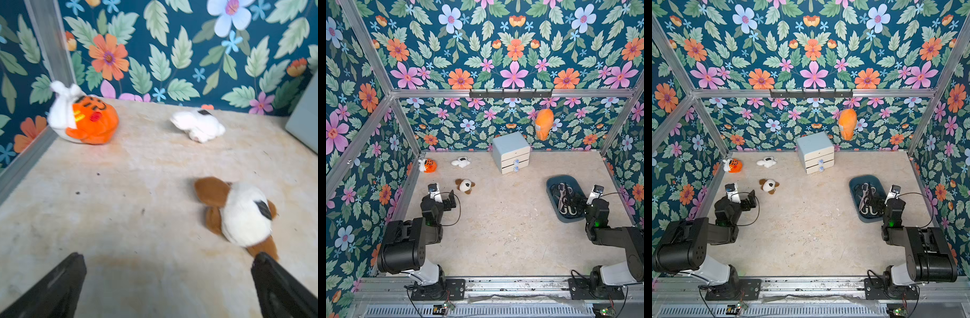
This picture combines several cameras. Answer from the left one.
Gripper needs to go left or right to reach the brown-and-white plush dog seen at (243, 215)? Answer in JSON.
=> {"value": "right"}
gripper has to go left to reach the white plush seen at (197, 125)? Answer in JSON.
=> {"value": false}
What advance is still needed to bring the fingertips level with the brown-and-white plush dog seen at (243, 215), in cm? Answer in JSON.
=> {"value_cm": 7.4}
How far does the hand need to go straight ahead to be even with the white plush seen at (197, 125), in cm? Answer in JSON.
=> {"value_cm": 22.9}
